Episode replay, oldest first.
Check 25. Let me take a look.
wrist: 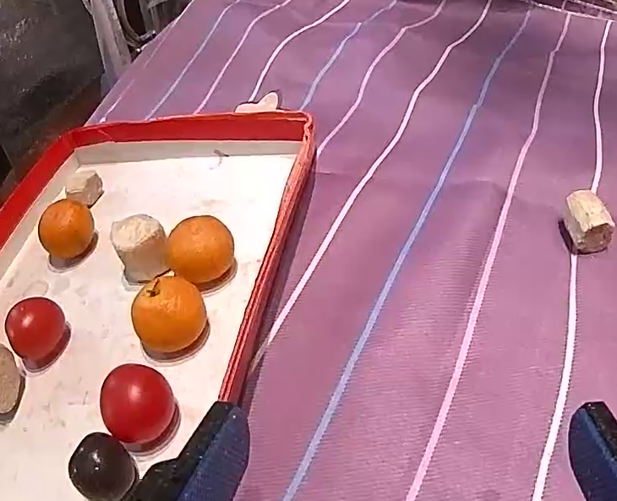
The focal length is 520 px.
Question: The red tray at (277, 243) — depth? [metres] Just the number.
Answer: 0.235

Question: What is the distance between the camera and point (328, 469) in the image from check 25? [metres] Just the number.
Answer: 0.183

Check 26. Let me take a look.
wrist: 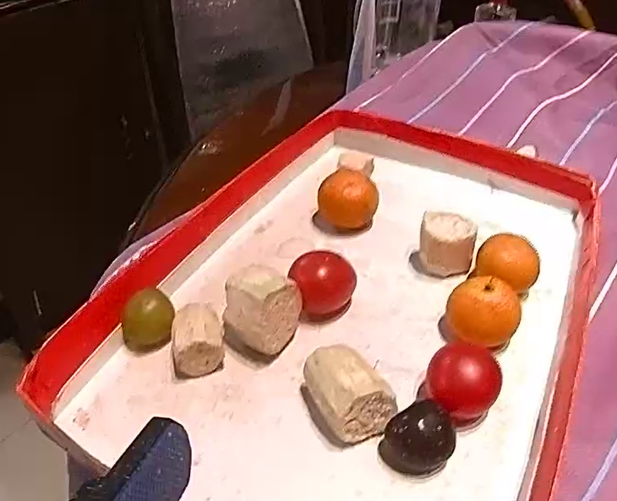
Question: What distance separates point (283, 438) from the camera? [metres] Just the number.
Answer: 0.199

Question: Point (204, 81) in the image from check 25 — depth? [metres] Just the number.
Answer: 0.418

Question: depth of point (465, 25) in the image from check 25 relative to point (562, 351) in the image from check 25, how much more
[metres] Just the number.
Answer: 0.254

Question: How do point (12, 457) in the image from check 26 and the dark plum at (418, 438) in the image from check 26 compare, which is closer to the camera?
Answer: dark plum at (418, 438) in the image from check 26

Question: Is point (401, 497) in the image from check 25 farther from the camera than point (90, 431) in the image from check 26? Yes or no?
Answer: no

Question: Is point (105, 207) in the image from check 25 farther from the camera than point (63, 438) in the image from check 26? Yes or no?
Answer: yes

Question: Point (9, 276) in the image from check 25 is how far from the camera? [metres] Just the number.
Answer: 0.300

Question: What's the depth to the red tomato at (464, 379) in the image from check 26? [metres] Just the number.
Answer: 0.189

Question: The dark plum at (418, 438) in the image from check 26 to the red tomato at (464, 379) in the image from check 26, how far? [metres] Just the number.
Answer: 0.031

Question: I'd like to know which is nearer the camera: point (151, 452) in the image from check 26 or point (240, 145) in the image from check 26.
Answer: point (151, 452) in the image from check 26

